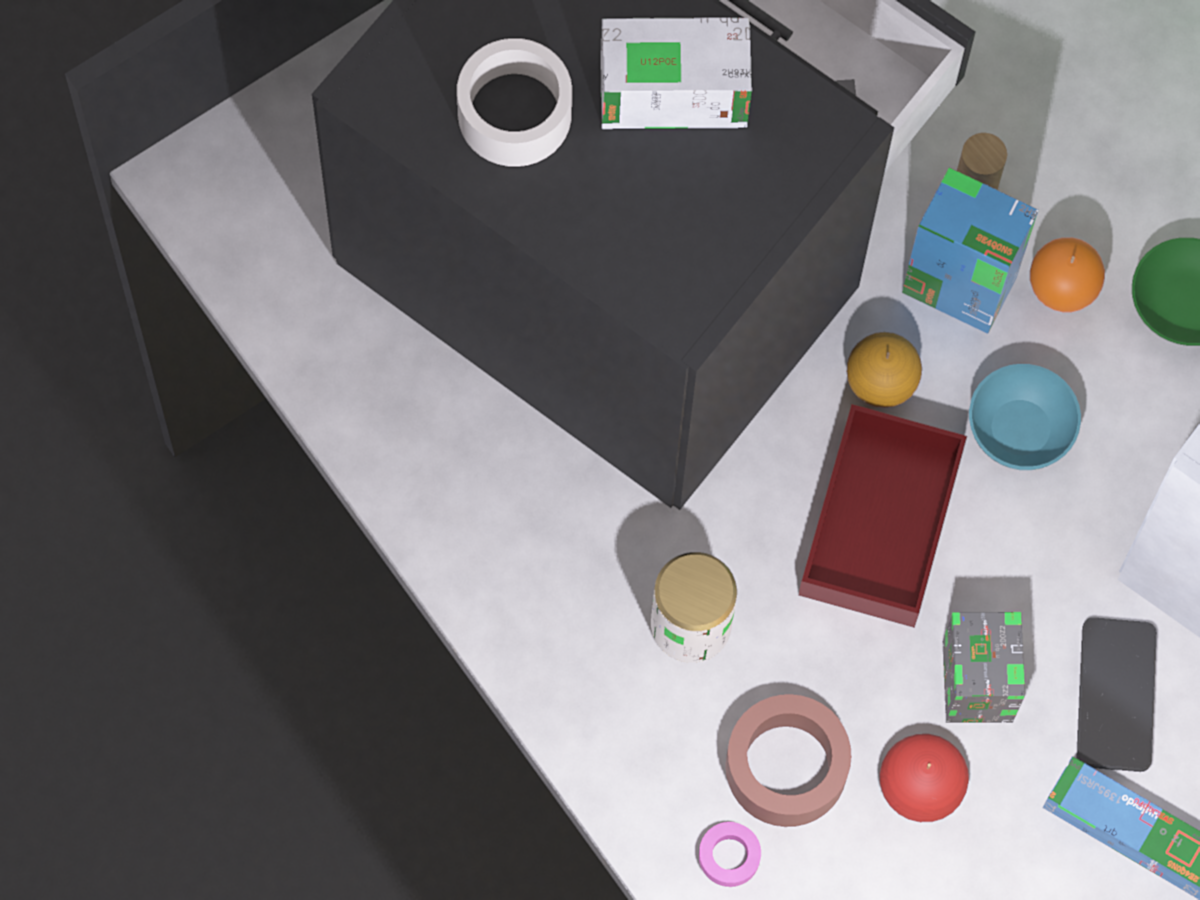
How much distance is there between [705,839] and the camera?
345.1cm

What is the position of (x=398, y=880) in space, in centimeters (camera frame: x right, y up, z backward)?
(-22.4, -47.9, -428.6)

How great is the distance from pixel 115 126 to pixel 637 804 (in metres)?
0.80

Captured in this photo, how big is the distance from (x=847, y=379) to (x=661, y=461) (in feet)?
0.79

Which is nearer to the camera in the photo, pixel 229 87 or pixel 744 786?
pixel 744 786

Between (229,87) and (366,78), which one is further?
(229,87)

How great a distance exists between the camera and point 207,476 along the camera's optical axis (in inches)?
174.67

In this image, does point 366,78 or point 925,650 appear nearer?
point 366,78

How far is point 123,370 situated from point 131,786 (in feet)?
1.63

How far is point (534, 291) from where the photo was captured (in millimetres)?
3319

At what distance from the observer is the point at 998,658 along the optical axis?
3.43 metres

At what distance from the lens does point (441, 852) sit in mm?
4297

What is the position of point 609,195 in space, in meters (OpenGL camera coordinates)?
(0.008, 0.216, -3.271)

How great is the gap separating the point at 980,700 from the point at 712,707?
0.815 feet

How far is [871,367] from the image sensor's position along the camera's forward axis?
355.5 cm

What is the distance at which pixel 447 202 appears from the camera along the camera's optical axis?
3279 mm

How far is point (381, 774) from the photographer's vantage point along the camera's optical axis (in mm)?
4325

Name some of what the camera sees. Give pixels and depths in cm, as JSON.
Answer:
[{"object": "box", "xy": [675, 72], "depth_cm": 322.6}]
